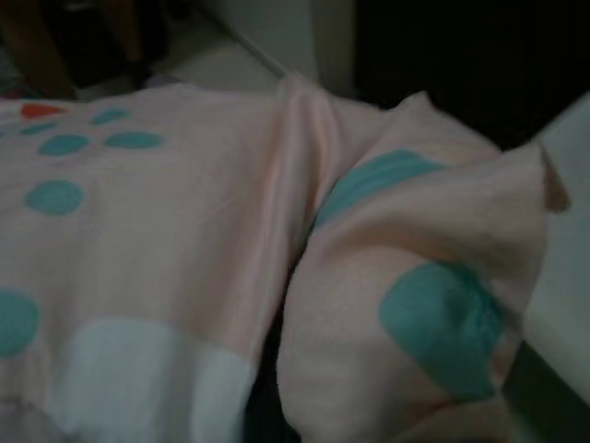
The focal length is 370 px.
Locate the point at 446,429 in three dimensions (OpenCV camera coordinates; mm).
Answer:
(25, 34, 61)

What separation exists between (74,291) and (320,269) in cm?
4.5

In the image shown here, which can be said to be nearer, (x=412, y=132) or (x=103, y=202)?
(x=103, y=202)

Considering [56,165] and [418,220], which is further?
[56,165]

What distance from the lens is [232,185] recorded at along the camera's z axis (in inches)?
3.24

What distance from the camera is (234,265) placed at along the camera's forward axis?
0.242 ft

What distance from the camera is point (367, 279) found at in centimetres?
6.2

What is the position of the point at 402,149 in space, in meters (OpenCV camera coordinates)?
(0.027, -0.017, 0.093)

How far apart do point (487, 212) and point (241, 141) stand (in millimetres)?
58

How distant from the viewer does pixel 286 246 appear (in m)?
0.076

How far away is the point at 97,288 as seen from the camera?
0.068 m

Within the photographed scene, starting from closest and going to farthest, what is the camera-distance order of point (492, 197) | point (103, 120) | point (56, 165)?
point (492, 197) → point (56, 165) → point (103, 120)

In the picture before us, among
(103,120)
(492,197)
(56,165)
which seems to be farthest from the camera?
(103,120)

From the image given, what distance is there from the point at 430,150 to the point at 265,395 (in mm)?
65

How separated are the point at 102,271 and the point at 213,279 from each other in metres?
0.020

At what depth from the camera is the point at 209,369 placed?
0.065m

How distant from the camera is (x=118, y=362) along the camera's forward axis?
0.209ft

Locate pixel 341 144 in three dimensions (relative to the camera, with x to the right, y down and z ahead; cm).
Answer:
(1.2, -1.9, 9.9)

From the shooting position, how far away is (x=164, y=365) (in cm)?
6.3

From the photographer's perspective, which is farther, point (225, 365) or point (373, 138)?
point (373, 138)

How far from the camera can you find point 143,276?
0.224 ft
